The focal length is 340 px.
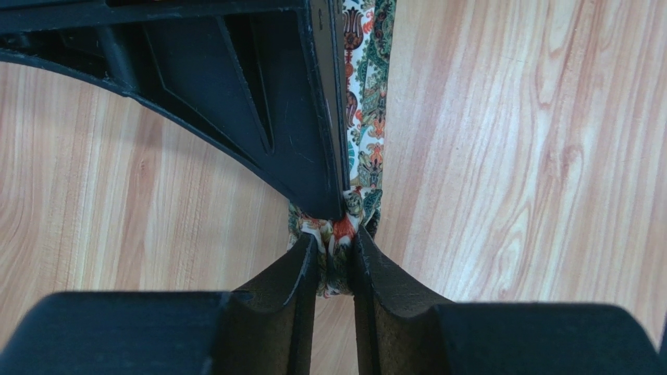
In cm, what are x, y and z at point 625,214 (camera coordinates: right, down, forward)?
(13.4, 1.1, 15.6)

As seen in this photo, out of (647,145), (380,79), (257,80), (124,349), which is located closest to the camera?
(124,349)

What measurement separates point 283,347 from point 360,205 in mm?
85

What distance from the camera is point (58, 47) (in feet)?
0.346

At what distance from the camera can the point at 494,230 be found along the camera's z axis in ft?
0.532

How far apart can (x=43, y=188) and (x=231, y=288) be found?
11.8 centimetres

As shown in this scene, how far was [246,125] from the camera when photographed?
4.51 inches

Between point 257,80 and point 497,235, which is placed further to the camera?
point 497,235

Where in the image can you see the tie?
[365,94]

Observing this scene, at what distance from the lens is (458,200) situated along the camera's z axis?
0.535 feet

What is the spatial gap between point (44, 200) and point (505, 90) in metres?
0.247

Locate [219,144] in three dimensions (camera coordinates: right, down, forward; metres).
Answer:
(-0.041, -0.016, 0.116)

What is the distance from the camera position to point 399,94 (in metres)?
0.164

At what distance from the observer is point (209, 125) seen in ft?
0.379

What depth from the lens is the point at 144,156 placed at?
0.581ft

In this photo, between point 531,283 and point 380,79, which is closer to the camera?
point 380,79

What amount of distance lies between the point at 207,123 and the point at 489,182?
5.02 inches

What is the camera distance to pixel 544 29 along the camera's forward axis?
157 mm
